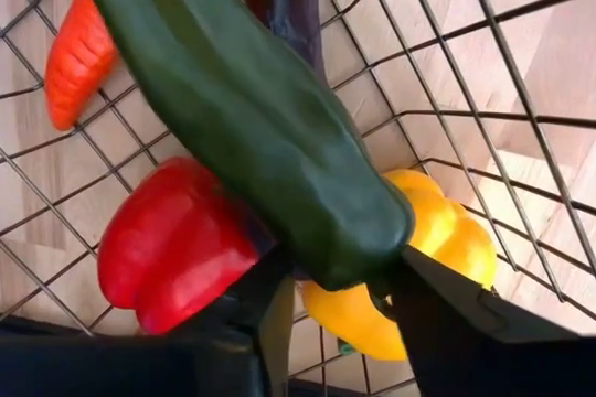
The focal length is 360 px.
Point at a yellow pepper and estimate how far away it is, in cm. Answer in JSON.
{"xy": [439, 243], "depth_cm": 13.4}
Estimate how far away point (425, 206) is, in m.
0.138
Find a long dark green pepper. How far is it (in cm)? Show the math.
Pixel: (264, 131)
Endpoints: (208, 165), (310, 66)
Size in pixels = √((310 - 208)² + (165 - 66)²) = 142 px
True size ≈ 3.4 cm
Distance = focal length · true size / size in pixels = 360 · 3.4 / 142 = 8.6 cm
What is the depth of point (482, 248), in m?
0.138
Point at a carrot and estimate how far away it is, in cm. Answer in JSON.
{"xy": [76, 55], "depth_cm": 16.0}
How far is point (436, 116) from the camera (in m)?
0.184
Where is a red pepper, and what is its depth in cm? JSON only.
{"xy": [176, 259], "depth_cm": 13.1}
